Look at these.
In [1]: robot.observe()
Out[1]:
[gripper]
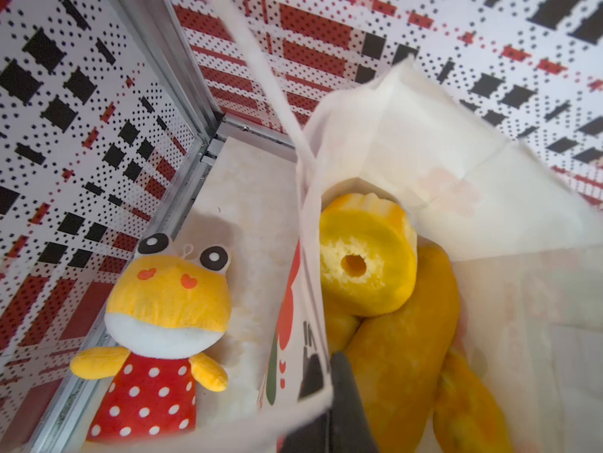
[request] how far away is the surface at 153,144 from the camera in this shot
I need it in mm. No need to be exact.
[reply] 359 millimeters.
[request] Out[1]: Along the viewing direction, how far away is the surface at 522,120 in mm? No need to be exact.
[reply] It's about 232 millimeters away.
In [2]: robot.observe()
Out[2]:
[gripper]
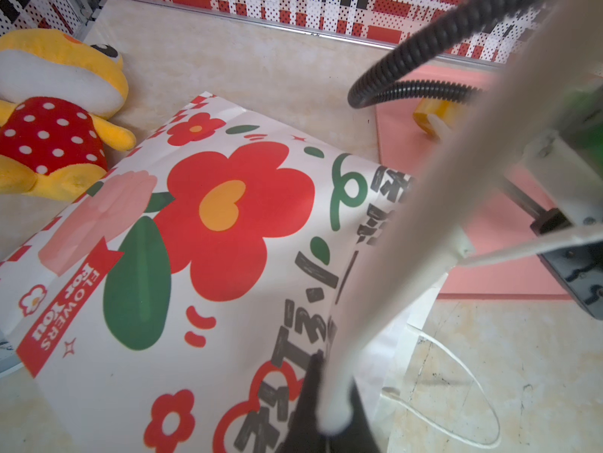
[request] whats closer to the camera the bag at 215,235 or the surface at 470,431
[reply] It's the bag at 215,235.
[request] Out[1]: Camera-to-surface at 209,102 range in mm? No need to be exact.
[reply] The depth is 400 millimeters.
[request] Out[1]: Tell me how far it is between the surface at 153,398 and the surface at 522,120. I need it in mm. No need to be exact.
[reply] I get 437 millimeters.
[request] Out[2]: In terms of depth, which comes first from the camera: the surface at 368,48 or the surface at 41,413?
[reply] The surface at 41,413, by the look of it.
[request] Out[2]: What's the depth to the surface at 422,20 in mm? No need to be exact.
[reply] I'd estimate 457 millimeters.
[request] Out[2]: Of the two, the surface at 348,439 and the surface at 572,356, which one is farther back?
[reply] The surface at 572,356 is the more distant one.
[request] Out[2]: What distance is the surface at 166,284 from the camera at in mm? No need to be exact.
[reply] 162 millimeters or so.
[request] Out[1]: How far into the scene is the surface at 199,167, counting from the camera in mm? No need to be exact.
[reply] Its depth is about 397 millimeters.
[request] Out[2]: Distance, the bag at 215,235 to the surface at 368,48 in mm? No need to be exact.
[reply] They're about 453 millimeters apart.
